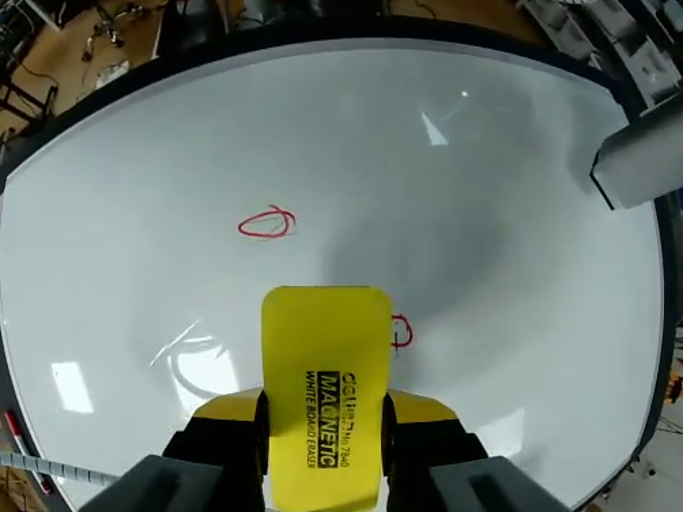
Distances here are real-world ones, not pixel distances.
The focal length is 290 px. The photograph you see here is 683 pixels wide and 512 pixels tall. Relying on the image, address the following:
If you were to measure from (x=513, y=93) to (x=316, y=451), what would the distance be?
1.005ft

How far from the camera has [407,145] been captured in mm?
190

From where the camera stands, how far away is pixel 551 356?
18.5cm

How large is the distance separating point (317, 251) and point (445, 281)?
8.7 cm

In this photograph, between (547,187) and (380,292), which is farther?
(547,187)

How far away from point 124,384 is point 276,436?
0.170 meters

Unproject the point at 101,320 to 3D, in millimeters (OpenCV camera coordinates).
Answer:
(-190, 49, 164)

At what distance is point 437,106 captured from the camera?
195mm

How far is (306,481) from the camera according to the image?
0.082 m

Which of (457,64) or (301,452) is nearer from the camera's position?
(301,452)

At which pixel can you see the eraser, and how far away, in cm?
[321, 377], 9.3 cm

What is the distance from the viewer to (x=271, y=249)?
0.178 meters

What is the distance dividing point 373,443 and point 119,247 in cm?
21.3

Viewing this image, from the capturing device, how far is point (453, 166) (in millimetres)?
191

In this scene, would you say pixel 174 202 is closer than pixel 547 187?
Yes

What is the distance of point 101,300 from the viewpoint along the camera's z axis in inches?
6.51

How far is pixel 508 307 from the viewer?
18.5 cm

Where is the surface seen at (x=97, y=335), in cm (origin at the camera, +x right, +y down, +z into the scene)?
(-19.7, 6.2, 16.3)
